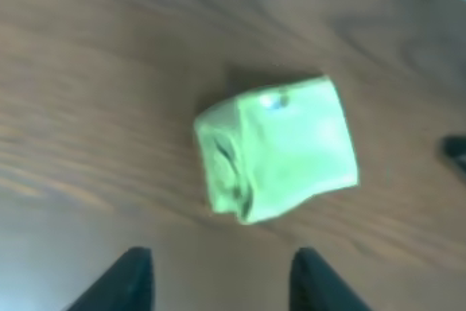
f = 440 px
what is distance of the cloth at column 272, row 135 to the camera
39.5 cm
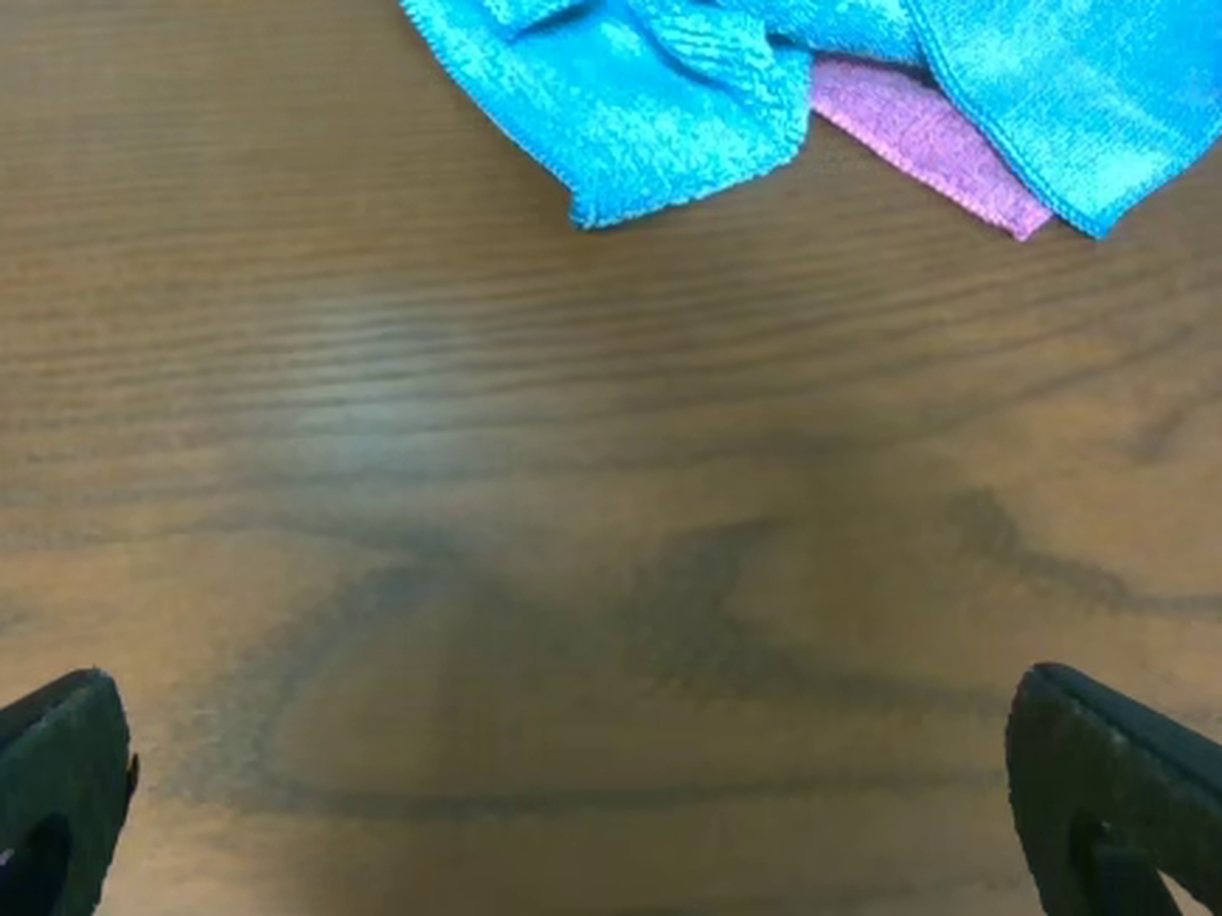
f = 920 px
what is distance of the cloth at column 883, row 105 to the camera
26.4 cm
